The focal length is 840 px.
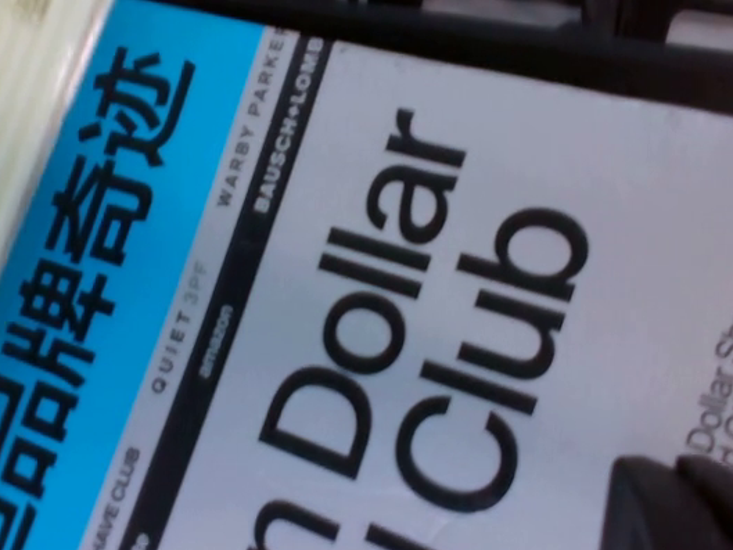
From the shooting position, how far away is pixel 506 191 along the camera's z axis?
16.5 cm

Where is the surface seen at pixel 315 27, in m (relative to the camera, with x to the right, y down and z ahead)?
(-0.011, -0.055, 0.186)

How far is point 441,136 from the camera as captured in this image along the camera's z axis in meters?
0.171

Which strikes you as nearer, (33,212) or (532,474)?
(532,474)

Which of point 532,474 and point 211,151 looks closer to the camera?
point 532,474

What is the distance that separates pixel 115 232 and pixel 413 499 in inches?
3.55

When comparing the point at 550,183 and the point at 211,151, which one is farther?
the point at 211,151

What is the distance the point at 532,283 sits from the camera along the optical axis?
160mm

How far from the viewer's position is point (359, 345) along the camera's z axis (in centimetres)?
16.8

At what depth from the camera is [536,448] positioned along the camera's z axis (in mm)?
154

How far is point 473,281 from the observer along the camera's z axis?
0.163m

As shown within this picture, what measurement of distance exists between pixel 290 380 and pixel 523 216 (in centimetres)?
5.7

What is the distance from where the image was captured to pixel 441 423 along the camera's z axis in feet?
0.523

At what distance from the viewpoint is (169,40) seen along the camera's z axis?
0.643ft

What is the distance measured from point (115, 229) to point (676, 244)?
11.9 cm

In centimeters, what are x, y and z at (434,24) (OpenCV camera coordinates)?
(1.4, -5.2, 17.6)

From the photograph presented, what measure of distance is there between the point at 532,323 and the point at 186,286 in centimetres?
7.5

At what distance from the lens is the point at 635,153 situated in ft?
0.520

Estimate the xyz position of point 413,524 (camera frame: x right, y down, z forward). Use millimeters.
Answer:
(9, 47, 157)

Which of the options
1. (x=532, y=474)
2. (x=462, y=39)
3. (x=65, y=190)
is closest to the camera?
(x=532, y=474)

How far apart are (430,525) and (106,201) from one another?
0.337ft

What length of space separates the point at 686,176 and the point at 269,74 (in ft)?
0.291

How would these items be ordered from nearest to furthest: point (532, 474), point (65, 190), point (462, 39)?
point (532, 474)
point (462, 39)
point (65, 190)
